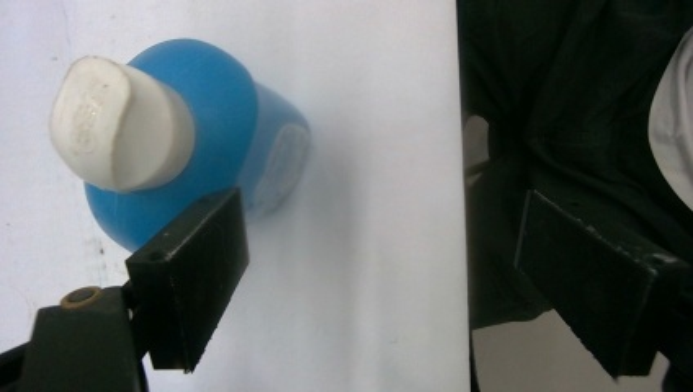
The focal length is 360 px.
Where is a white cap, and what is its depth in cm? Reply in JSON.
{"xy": [121, 120], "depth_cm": 8.2}
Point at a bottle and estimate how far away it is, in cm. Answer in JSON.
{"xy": [172, 131], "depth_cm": 9.3}
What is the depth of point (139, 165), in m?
0.090
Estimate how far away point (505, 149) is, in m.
0.433
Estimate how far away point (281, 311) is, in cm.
28.9
